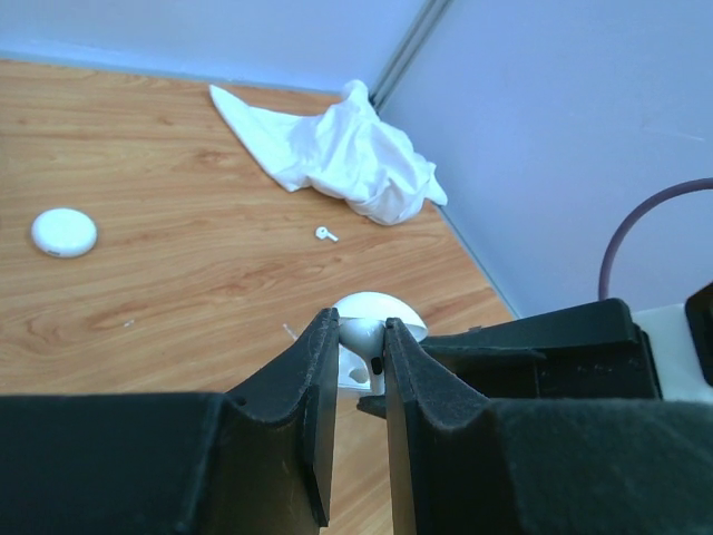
The camera is separated from the white earbud at pixel (365,333) by 146 mm.
The camera is separated from point (628,67) by 598 mm.
The camera is separated from point (355,259) by 585 mm.
The camera is separated from point (625,105) by 609 mm.
The camera is separated from point (208,350) by 409 mm.
The camera is separated from point (144,330) by 389 mm.
Point (351,158) has a depth from the camera of 591 mm.
